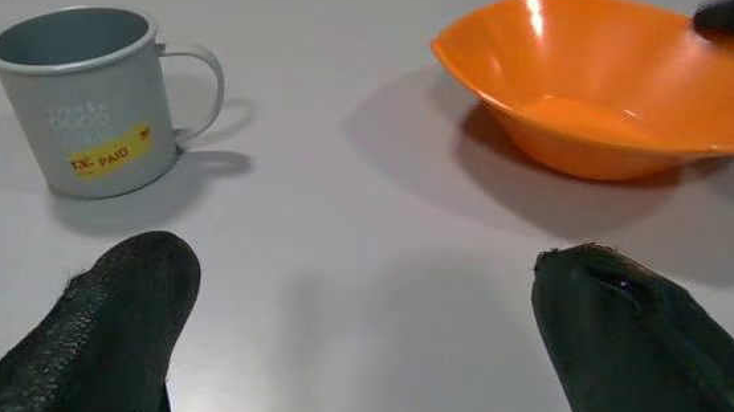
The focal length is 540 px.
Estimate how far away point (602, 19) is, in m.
0.352
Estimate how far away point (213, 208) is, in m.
0.291
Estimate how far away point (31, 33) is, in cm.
27.8
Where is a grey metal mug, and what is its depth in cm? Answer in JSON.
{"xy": [80, 69], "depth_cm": 23.8}
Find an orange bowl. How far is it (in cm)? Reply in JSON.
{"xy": [603, 86], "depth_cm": 35.4}
